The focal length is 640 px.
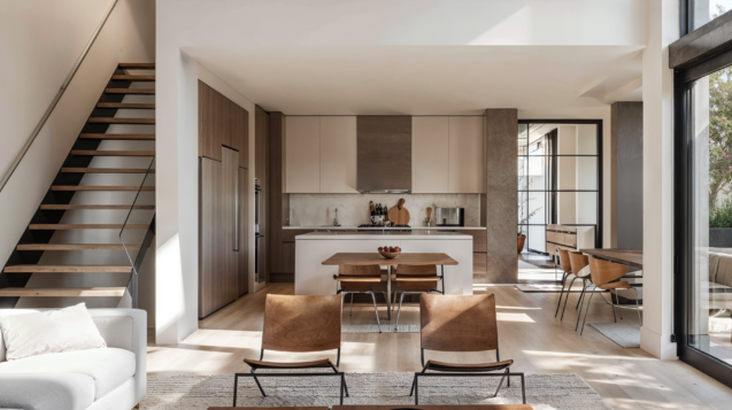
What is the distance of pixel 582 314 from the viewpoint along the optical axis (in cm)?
731

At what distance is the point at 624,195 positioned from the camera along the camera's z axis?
29.2 ft

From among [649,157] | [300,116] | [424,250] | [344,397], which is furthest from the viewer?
[300,116]

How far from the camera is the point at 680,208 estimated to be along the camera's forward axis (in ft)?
16.8

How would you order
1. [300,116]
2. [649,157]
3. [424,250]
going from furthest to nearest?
[300,116]
[424,250]
[649,157]

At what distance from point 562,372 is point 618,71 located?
351cm

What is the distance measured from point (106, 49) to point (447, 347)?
559cm

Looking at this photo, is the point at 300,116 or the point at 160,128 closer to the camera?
the point at 160,128

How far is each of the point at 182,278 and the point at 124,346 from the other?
6.54 feet

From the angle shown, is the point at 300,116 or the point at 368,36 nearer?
the point at 368,36

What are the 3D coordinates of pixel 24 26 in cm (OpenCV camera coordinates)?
(-301, -158, 575)

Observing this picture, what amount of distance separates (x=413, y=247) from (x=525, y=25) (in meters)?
3.16

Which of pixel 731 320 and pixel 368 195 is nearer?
pixel 731 320

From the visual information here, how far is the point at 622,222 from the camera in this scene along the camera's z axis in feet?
29.4

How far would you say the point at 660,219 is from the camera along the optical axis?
5169 millimetres

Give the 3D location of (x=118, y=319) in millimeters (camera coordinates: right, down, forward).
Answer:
(-1516, 704, 4032)

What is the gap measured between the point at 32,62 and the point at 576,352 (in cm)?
546

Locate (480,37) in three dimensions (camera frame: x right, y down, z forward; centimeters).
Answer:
(100, -146, 554)

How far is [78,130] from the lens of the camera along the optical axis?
22.6 ft

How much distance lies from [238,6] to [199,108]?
1.45 m

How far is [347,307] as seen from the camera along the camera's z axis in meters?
7.86

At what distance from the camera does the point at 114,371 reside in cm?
367

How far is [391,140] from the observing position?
10.4 m
